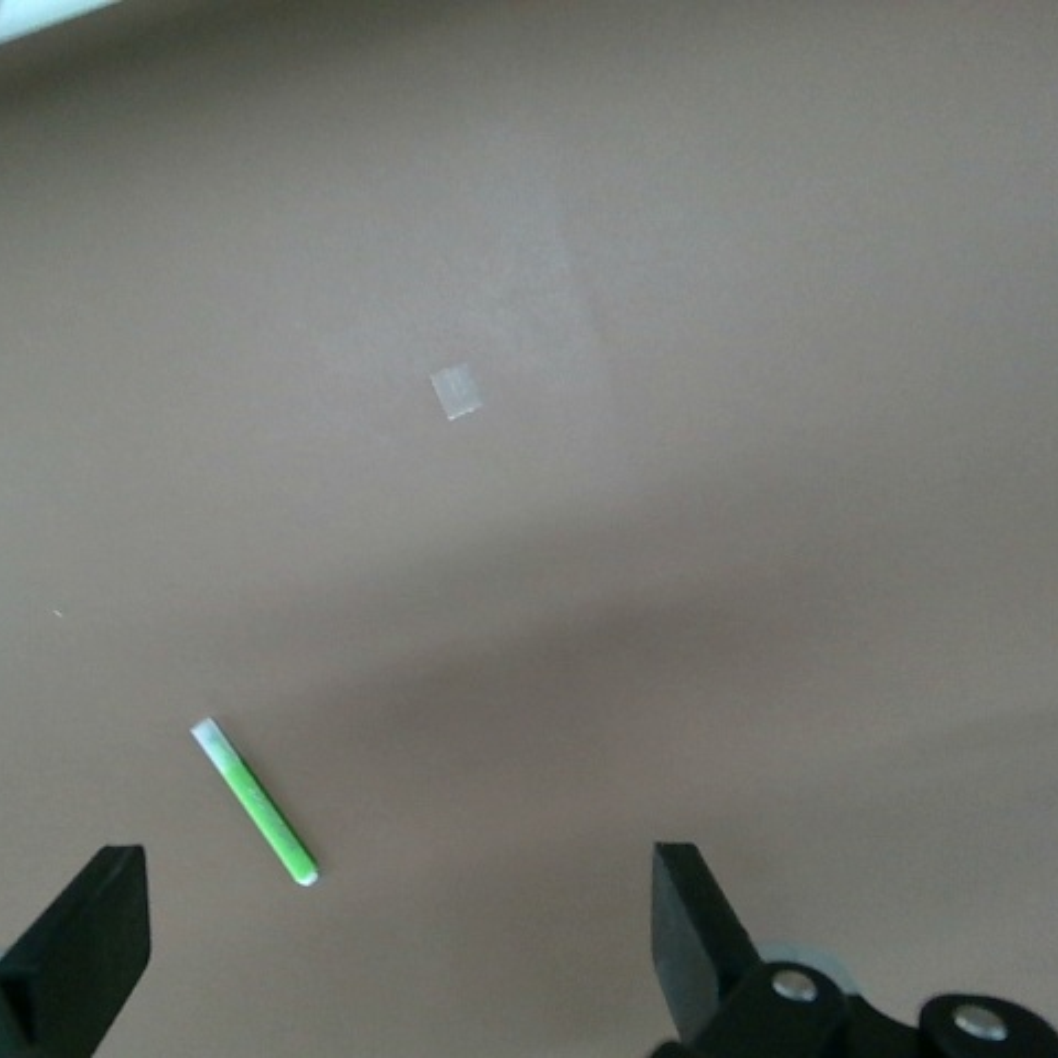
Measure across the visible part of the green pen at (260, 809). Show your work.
Actual span: about 13.4 cm
Opposite edges: (198, 723), (313, 882)
Span in pixels = sqrt((313 - 198)^2 + (882 - 723)^2) = 196 px
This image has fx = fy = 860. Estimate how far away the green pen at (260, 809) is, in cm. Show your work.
Depth = focal length * actual span / span in pixels = 860 * 13.4 / 196 = 58.8 cm
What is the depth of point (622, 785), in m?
0.565
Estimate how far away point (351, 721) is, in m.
0.566
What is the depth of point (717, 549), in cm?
53.8
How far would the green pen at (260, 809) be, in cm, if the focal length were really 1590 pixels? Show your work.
Depth = focal length * actual span / span in pixels = 1590 * 13.4 / 196 = 108.7 cm
